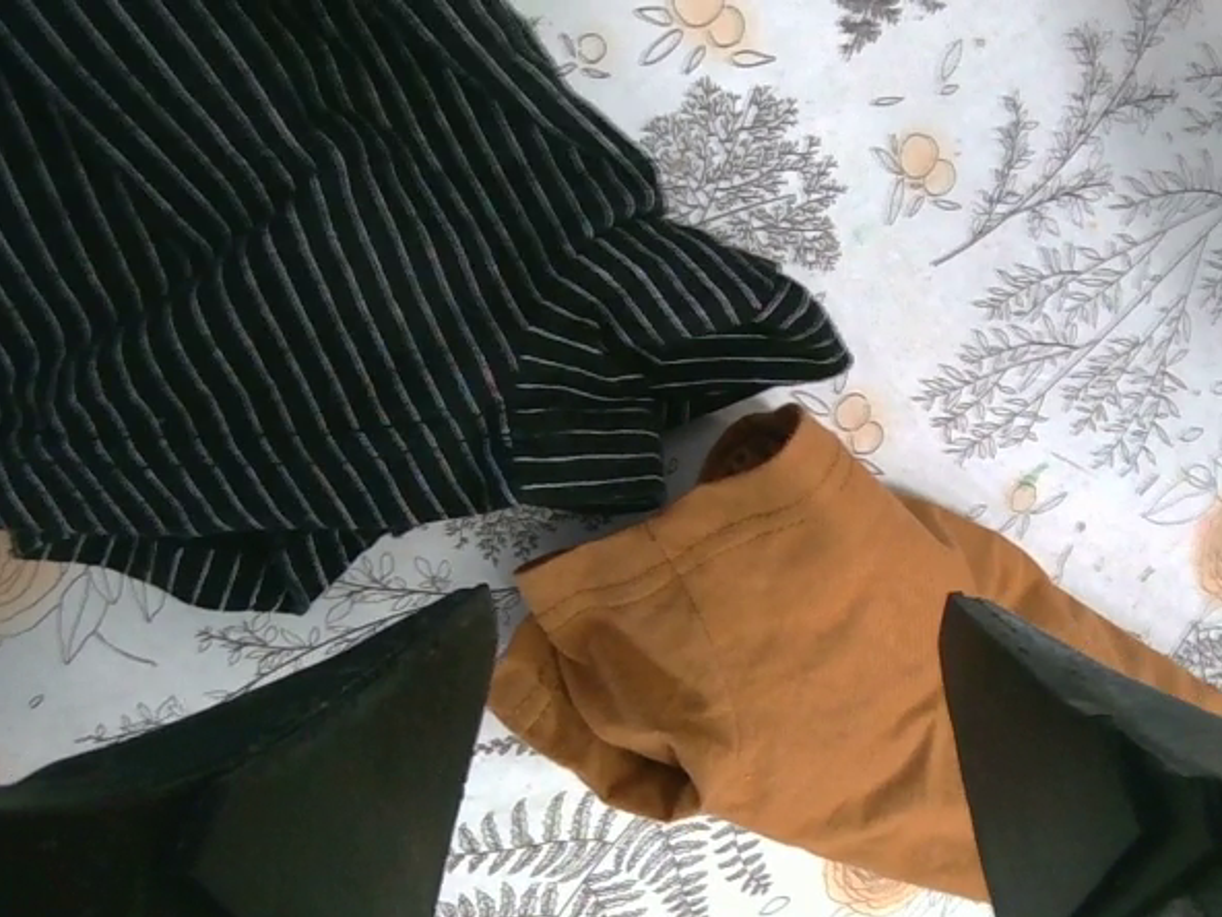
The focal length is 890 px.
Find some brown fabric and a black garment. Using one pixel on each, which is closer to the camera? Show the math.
Brown fabric: at (719, 676), depth ≈ 19.3 cm
Black garment: at (287, 304), depth ≈ 15.3 cm
Comparison: 15.3 < 19.3
Closer to the camera: black garment
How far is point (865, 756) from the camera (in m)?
0.212
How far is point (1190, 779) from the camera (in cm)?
7.2
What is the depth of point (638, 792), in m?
0.198
